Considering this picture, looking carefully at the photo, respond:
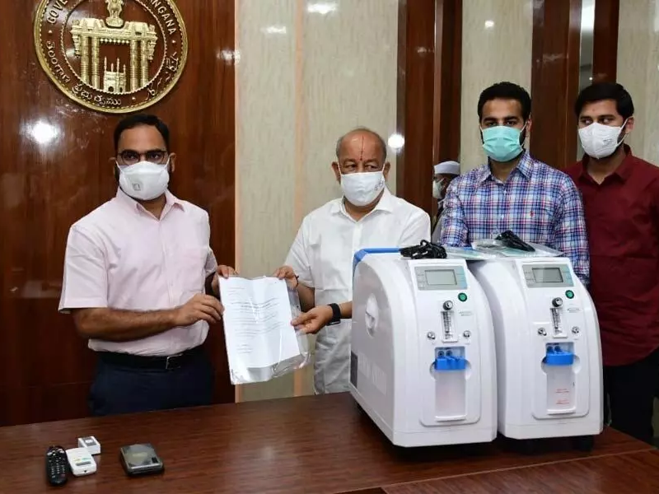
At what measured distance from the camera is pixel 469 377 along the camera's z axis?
1.49 m

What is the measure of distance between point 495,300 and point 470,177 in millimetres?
851

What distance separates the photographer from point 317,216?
2.79 m

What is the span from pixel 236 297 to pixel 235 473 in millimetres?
673

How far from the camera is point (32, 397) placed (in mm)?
2951

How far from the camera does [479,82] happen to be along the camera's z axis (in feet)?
12.6

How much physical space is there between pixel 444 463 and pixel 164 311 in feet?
3.65

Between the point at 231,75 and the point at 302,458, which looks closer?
the point at 302,458

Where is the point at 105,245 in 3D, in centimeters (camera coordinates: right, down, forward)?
(-78, 0, 231)

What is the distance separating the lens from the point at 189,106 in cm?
309

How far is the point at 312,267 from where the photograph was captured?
2757 mm

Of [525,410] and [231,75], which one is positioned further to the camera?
[231,75]

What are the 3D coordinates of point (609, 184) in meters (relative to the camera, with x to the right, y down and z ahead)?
(1.01, -0.22, 2.32)

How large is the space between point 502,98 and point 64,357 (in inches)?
86.0

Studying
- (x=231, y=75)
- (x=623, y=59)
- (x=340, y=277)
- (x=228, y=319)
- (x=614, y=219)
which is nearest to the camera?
(x=228, y=319)

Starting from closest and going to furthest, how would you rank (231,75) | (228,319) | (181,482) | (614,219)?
(181,482) < (228,319) < (614,219) < (231,75)

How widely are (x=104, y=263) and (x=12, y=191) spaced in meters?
0.87

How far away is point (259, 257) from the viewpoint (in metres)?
3.30

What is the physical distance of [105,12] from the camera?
9.65ft

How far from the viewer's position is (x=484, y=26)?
12.6 ft

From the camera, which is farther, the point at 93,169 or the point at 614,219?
the point at 93,169

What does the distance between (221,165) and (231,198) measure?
0.54 ft

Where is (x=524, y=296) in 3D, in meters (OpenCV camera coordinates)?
(0.47, 0.12, 1.55)
